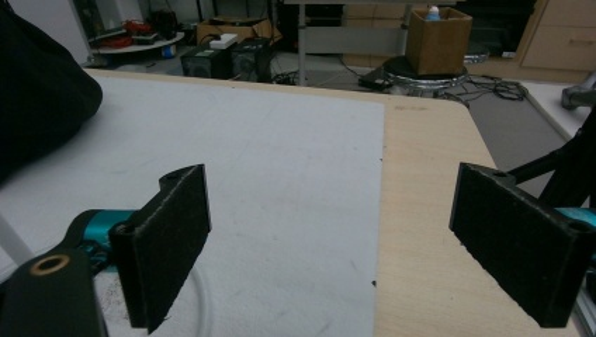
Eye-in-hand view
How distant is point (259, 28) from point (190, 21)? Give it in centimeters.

Close to 72 cm.

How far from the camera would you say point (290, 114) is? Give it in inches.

Looks like 14 in.

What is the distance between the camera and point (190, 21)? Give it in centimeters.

That's 275 cm.

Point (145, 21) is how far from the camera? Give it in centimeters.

About 242 cm from the camera.

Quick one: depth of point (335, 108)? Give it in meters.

That's 0.35 m.

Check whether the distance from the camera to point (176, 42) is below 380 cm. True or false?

true

